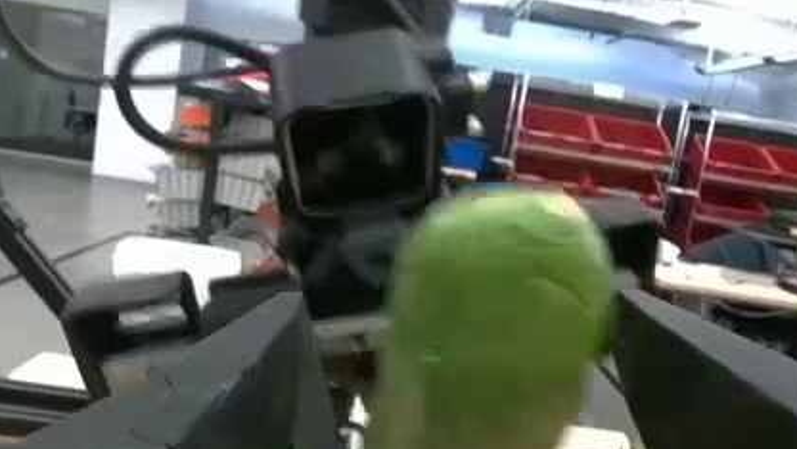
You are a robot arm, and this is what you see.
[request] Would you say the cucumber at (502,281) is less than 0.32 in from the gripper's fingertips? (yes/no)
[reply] no
